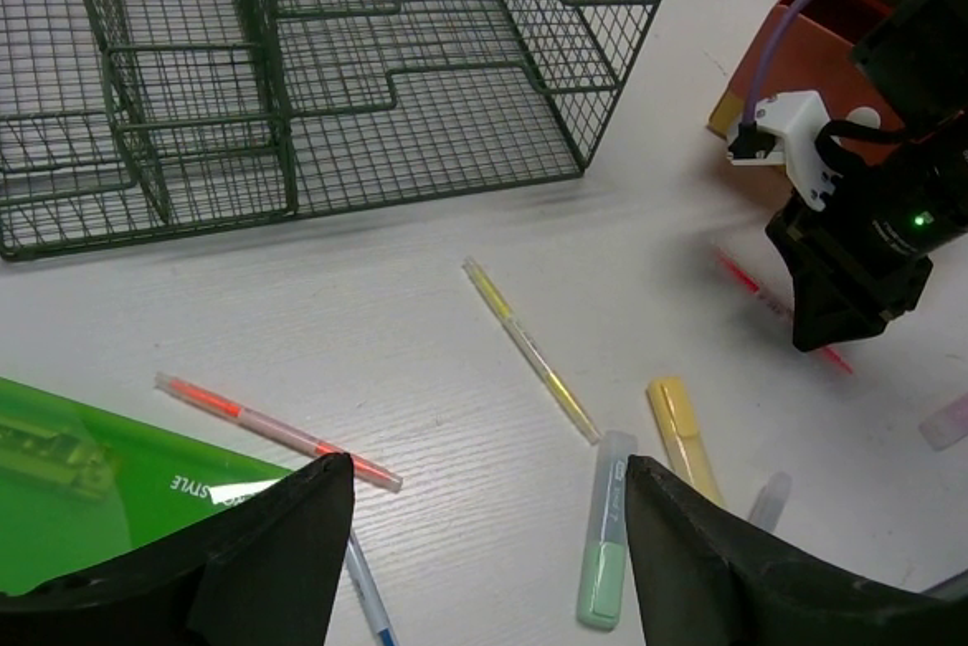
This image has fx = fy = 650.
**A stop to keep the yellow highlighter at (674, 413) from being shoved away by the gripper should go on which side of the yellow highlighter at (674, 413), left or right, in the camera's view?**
Right

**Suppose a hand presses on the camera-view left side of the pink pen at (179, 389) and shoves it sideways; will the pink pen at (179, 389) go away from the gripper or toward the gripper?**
Toward the gripper

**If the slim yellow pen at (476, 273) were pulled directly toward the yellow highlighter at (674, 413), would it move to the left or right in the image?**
Right

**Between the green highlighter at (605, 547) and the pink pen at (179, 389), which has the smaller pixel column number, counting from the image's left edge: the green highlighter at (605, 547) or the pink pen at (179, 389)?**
The pink pen

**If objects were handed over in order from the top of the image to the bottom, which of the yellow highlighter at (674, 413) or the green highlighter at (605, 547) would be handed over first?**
The yellow highlighter

